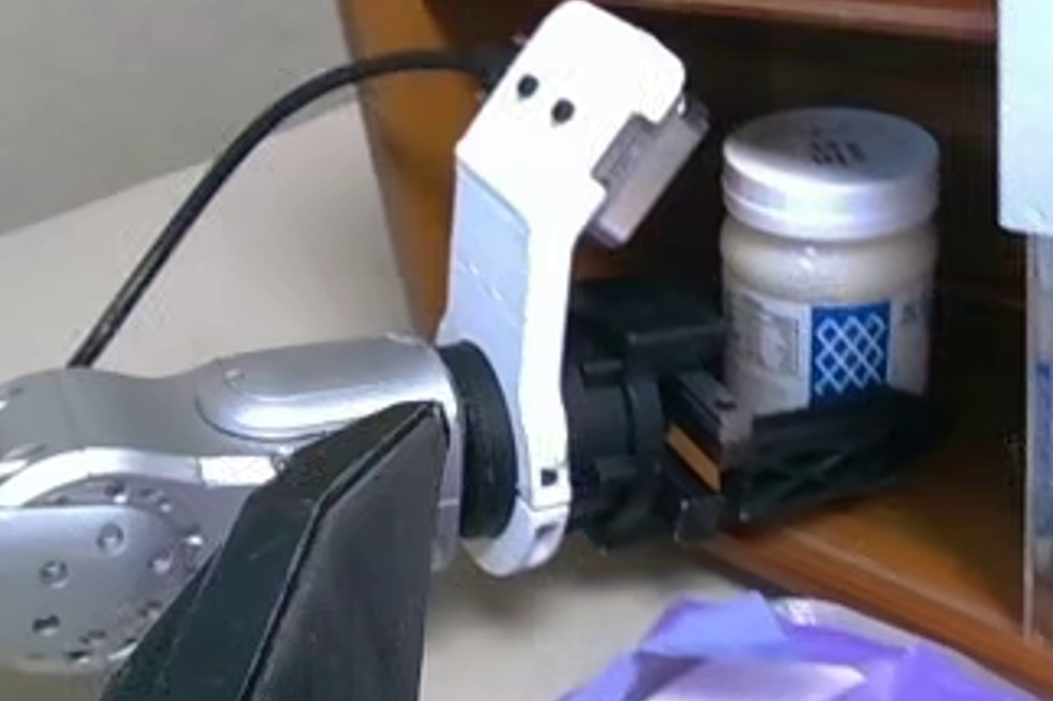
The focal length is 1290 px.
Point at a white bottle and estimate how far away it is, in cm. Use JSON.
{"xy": [829, 184], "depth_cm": 27.9}
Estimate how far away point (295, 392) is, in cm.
26.5
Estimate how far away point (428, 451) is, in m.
0.110
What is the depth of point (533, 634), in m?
0.347
